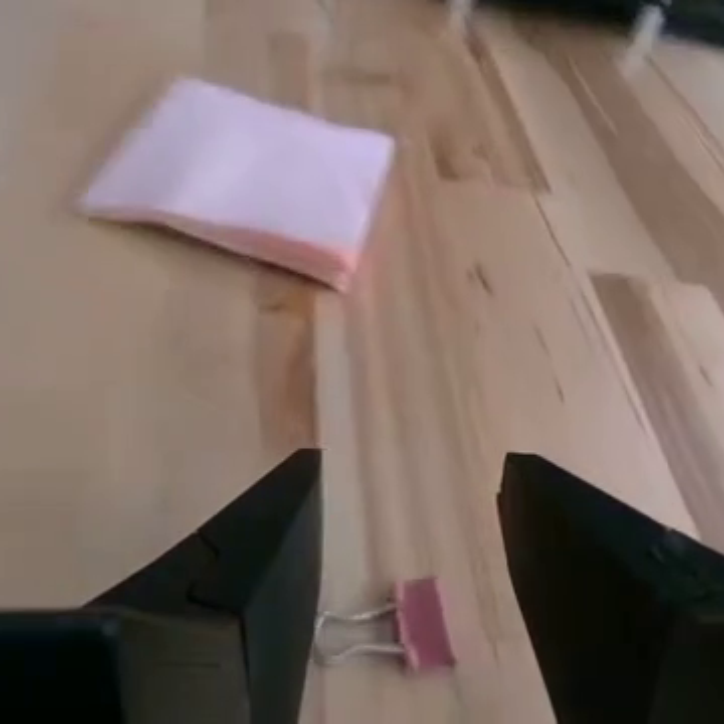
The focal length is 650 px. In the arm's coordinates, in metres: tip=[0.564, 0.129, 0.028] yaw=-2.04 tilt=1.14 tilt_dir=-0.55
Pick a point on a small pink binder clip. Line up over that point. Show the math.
Small pink binder clip: at (423, 646)
Spot straight below the gripper: (387, 553)
Gap right in the picture ≈ 0.006 m
Gap up in the picture ≈ -0.017 m
Picture right, in the arm's axes = (cos(yaw), sin(yaw)) = (cos(-2.04), sin(-2.04)) = (-0.452, -0.892)
Picture up, in the arm's axes = (-sin(yaw), cos(yaw)) = (0.892, -0.452)
Move = gap right · picture right + gap up · picture up = 0.006 · (-0.452, -0.892) + (-0.017) · (0.892, -0.452) = (-0.018, 0.002) m
Target = tip + move = (0.564, 0.129) + (-0.018, 0.002) = (0.546, 0.131) m
Length of the move = √((-0.018)² + 0.002²) = 0.018 m
Already lined up (within 0.02 m)? 0.018 < 0.02, so yes
